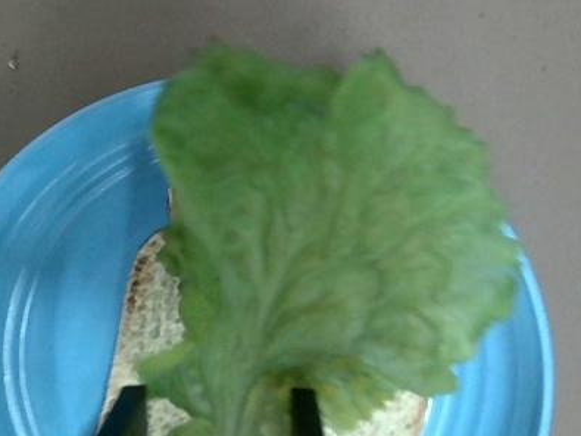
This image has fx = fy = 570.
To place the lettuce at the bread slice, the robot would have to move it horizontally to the left in the image.
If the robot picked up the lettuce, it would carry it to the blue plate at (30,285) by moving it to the left in the frame.
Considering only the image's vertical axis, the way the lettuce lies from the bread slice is up.
